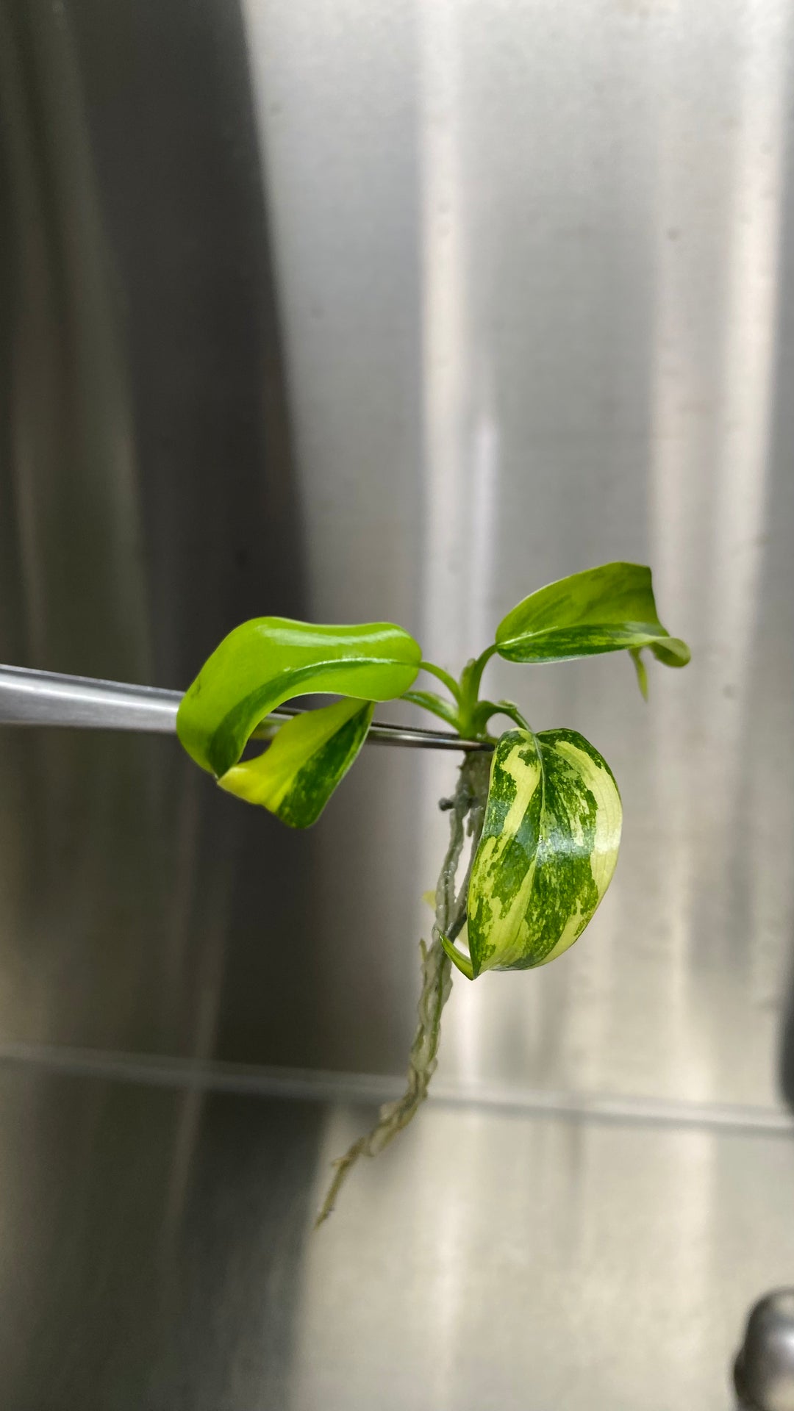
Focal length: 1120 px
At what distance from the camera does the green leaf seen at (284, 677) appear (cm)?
Roughly 14.9 cm from the viewpoint.
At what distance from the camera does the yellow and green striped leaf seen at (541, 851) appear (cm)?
Roughly 13.5 cm from the viewpoint.
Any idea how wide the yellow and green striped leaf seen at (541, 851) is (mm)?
It's about 16 mm across.
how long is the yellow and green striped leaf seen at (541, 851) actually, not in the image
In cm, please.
Estimated 3.0 cm.
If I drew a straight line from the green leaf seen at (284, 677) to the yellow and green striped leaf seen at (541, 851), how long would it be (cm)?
I get 4.1 cm.
